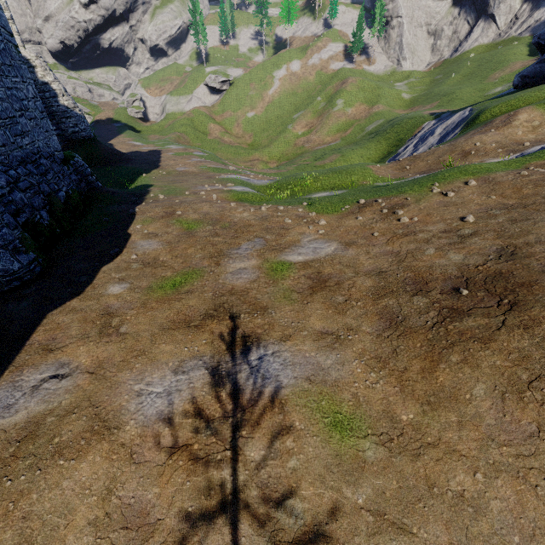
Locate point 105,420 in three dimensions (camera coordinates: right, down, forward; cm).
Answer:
(-294, 259, 478)

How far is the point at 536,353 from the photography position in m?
4.60

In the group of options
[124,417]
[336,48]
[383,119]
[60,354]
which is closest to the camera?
[124,417]

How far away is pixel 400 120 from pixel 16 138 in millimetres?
45978

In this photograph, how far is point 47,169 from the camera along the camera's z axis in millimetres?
12672

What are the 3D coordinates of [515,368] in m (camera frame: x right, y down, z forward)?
(4.14, 1.63, 4.64)

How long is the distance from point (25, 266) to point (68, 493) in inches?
286

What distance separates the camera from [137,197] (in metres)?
16.3

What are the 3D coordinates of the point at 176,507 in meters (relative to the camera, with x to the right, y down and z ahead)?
(-1.40, 3.44, 3.99)

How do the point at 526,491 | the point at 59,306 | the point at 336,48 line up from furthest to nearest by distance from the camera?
the point at 336,48 > the point at 59,306 > the point at 526,491

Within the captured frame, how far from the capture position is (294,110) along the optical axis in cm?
6231

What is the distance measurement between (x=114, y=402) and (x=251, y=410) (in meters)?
2.55

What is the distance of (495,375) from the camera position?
4.71 metres

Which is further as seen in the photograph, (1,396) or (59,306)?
(59,306)

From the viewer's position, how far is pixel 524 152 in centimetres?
1505

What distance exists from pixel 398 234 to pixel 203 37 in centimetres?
8709

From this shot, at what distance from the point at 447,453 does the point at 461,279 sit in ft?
12.8

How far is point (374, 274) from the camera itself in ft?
25.8

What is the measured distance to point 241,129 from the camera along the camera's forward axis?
6209 centimetres

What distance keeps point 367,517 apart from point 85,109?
8408cm

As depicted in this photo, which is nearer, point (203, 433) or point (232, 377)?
point (203, 433)

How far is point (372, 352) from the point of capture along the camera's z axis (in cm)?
589
